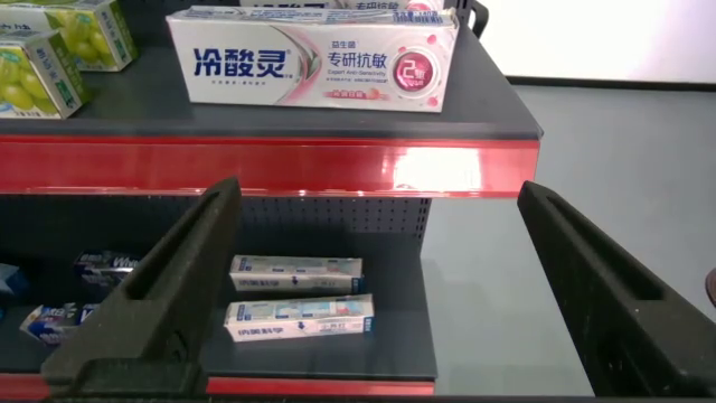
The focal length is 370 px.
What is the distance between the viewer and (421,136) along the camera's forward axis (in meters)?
0.260

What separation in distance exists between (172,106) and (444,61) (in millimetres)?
203

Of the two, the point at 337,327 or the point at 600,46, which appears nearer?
the point at 337,327

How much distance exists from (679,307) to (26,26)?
434 millimetres

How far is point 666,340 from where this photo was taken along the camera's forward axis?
66 millimetres

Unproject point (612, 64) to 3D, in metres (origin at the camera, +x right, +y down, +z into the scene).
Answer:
(1.875, -0.997, 2.630)

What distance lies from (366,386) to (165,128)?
0.471 metres

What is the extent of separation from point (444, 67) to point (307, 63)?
0.096m

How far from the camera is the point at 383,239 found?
2.459 ft

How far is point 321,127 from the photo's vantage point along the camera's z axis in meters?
0.258

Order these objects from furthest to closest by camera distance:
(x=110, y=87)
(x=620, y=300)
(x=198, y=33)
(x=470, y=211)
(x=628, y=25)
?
(x=628, y=25) > (x=470, y=211) > (x=110, y=87) > (x=198, y=33) > (x=620, y=300)

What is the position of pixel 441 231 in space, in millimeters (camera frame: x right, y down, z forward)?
(393, 135, 1662)

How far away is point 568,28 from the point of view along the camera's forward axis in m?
2.489

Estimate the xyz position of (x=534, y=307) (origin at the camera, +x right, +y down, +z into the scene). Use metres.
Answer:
(0.809, 0.478, 1.640)

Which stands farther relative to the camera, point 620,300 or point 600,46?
point 600,46

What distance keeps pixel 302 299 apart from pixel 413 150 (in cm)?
42.4

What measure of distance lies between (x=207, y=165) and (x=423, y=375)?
466 millimetres

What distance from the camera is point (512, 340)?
1542mm

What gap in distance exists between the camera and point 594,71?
2.661 meters

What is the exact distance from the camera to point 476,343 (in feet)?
5.031

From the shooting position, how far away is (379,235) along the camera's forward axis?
2.482ft

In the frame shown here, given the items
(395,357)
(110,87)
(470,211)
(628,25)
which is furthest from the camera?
(628,25)

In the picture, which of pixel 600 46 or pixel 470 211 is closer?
pixel 470 211
